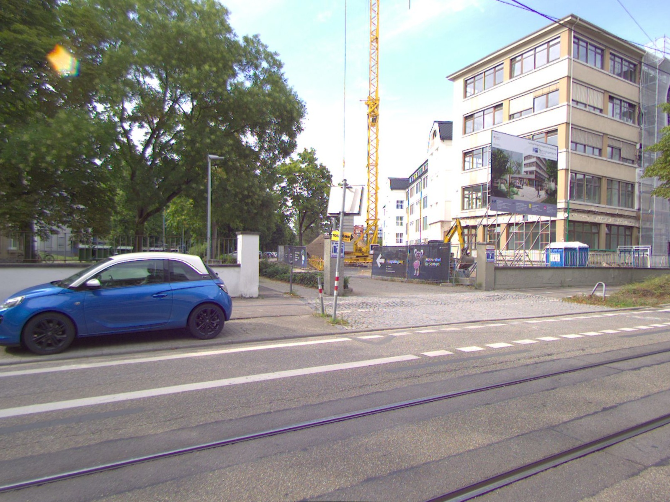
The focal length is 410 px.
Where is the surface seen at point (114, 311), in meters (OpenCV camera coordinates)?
(-3.51, 0.93, 6.57)

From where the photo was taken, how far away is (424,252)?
21.2m

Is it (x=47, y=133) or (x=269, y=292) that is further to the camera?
(x=47, y=133)

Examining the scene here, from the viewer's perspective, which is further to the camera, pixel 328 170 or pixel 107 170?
pixel 328 170

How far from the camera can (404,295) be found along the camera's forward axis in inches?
552

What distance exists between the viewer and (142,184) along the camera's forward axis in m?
17.2

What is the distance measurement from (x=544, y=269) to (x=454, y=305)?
9602 millimetres

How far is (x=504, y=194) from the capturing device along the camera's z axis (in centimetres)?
1910

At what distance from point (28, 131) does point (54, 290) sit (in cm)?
1107

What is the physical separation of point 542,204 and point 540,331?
1432 cm

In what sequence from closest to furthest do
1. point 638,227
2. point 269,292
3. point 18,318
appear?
point 18,318 → point 269,292 → point 638,227

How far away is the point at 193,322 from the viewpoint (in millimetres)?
7305

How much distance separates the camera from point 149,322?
690 cm

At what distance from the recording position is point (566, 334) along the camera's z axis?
7876 mm

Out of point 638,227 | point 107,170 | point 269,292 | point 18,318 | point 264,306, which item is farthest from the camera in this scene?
point 638,227

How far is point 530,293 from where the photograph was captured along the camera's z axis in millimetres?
15935

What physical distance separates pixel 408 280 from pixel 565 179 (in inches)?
915

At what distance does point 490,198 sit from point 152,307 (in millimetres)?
15727

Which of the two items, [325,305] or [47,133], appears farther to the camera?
[47,133]

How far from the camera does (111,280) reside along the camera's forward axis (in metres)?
6.65

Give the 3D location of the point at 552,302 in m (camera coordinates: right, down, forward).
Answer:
(7.28, 1.66, 13.77)

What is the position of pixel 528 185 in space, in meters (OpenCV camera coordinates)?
(9.38, -3.03, 19.99)

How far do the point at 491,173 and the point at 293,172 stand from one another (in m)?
25.2
